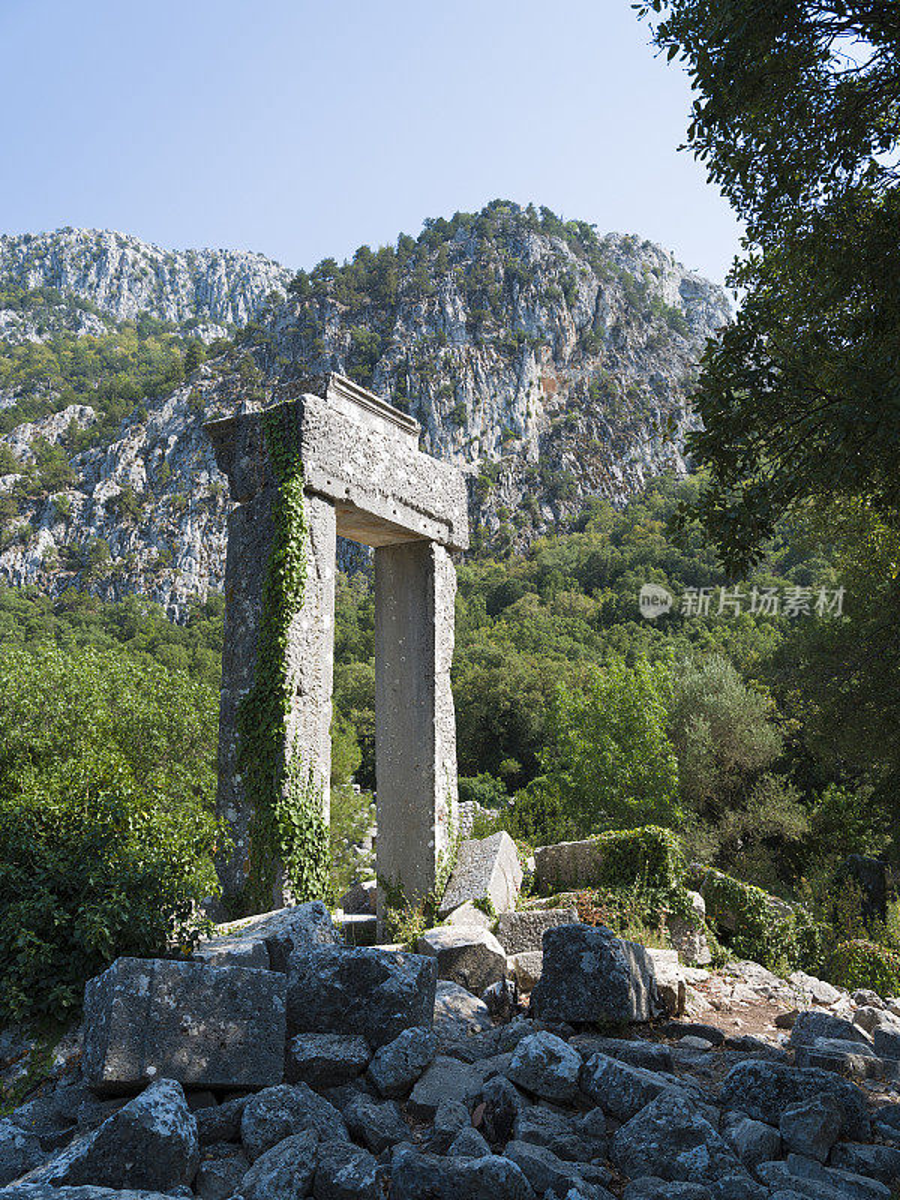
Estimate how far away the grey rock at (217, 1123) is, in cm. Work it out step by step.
Edges: (193, 1112), (247, 1101)
Actual size ≈ 24.6 cm
Size in the image = √((247 - 193)² + (1112 - 1101)²) = 55 px
Focal length ≈ 840 px
Distance from the camera = focal length · actual size / size in the image = 840 · 24.6 / 55 = 375.7 cm
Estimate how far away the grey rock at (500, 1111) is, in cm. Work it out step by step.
Edges: (511, 1083), (485, 1138)
Actual size ≈ 29.4 cm
Size in the image = √((511 - 485)² + (1138 - 1083)²) = 61 px
Distance from the camera = focal length · actual size / size in the image = 840 · 29.4 / 61 = 404.9 cm
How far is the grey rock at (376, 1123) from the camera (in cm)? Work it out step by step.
Edges: (359, 1094), (385, 1148)
Actual size ≈ 28.0 cm
Size in the image = √((385 - 359)² + (1148 - 1094)²) = 60 px
Distance from the camera = focal length · actual size / size in the image = 840 · 28.0 / 60 = 392.0 cm
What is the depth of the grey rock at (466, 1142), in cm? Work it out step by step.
Edges: (446, 1150), (491, 1150)
Actual size ≈ 19.1 cm
Size in the image = 491 - 446 = 45 px
Distance from the camera = focal length · actual size / size in the image = 840 · 19.1 / 45 = 356.5 cm
